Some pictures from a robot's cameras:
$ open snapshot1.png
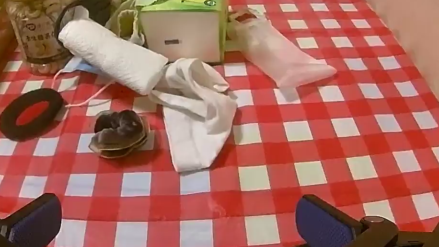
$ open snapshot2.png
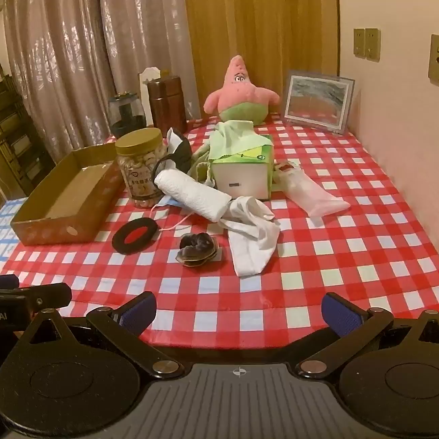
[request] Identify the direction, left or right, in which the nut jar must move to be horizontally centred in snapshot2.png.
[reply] right
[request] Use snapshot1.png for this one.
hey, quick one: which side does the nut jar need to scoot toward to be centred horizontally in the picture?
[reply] right
